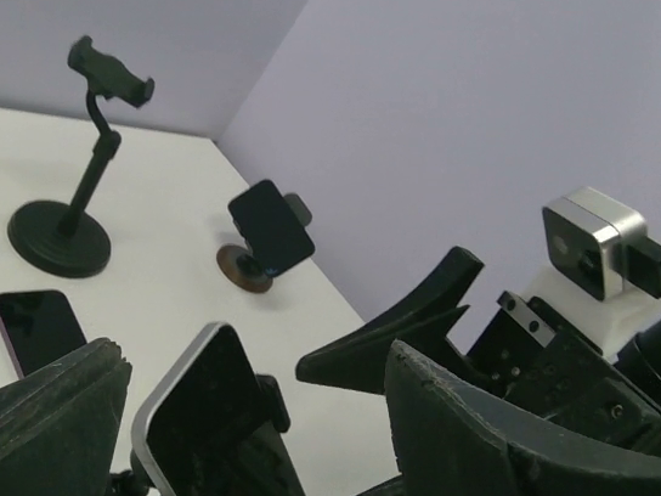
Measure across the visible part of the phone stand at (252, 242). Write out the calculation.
Physical size ≈ 14.9 cm
Endpoints: (220, 269), (303, 202)
Size in the image = √((303 - 220)² + (269 - 202)²) = 107 px
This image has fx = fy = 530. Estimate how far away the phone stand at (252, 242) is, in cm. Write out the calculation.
Distance from the camera = focal length · physical size / size in the image = 530 · 14.9 / 107 = 73.8 cm
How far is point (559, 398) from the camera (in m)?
0.233
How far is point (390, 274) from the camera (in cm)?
88.1
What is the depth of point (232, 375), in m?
0.236
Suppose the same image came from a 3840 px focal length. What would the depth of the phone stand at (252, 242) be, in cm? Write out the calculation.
Distance from the camera = focal length · physical size / size in the image = 3840 · 14.9 / 107 = 534.7 cm
